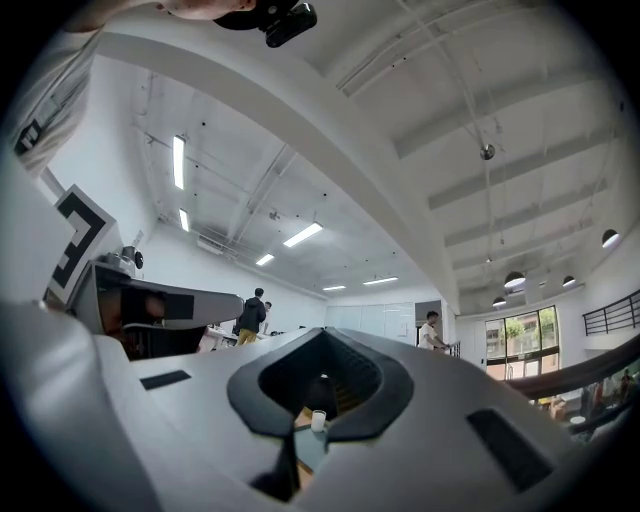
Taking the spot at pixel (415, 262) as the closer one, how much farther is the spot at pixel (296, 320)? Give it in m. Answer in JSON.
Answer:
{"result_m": 4.55}
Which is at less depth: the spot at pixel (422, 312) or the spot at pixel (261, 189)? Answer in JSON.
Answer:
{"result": "spot at pixel (261, 189)"}
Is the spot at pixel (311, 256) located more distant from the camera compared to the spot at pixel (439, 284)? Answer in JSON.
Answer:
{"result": true}
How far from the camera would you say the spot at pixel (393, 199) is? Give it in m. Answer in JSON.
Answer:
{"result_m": 1.23}
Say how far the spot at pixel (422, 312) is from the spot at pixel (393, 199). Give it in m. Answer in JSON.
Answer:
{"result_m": 4.94}
